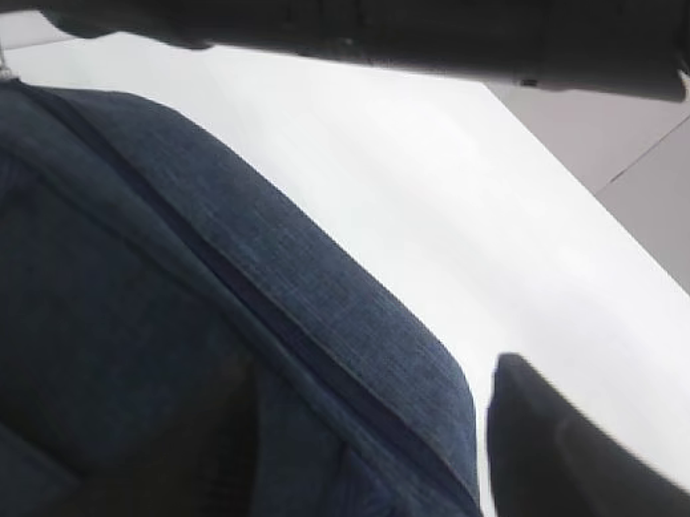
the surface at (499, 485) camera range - 11.2 centimetres.
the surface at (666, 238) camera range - 104.2 centimetres.
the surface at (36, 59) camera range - 43.3 centimetres.
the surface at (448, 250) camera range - 52.8 centimetres.
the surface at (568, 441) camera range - 8.7 centimetres.
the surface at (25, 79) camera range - 42.2 centimetres.
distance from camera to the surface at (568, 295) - 57.3 centimetres.
